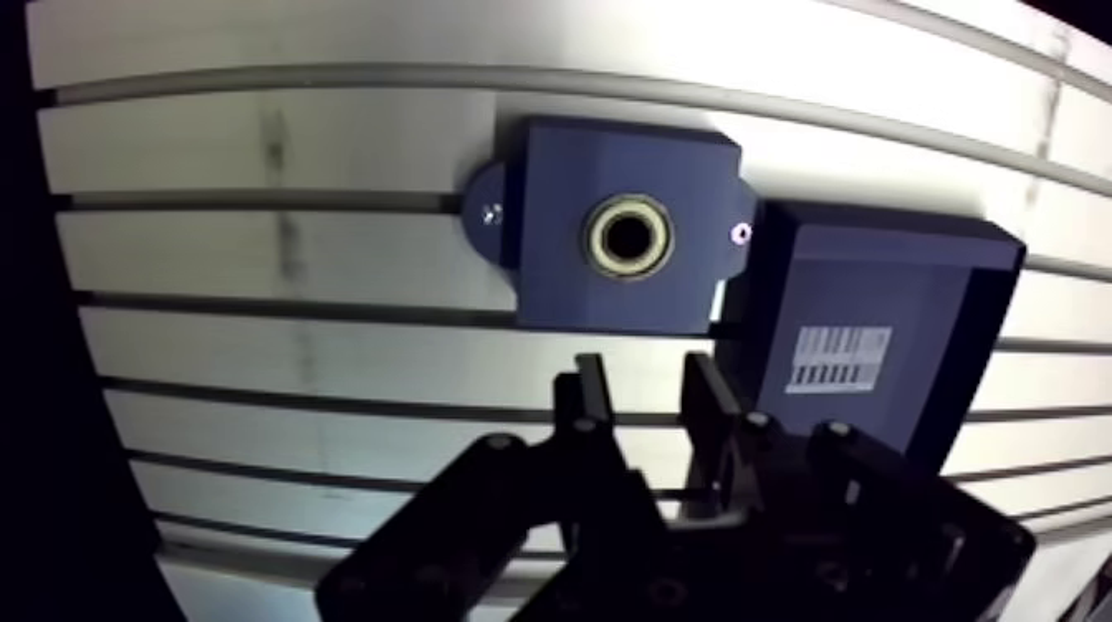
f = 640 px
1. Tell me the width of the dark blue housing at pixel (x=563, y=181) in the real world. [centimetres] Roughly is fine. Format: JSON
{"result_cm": 8}
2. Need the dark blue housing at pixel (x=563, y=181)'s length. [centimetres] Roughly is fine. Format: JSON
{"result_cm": 11}
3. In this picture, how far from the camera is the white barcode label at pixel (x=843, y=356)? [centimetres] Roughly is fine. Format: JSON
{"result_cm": 27}
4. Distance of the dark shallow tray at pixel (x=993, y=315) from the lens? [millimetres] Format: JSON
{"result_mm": 241}
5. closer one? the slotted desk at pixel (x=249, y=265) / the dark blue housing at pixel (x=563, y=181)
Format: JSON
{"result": "dark blue housing"}
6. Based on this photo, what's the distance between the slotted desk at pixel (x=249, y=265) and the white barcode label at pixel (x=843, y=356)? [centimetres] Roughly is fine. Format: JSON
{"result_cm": 27}
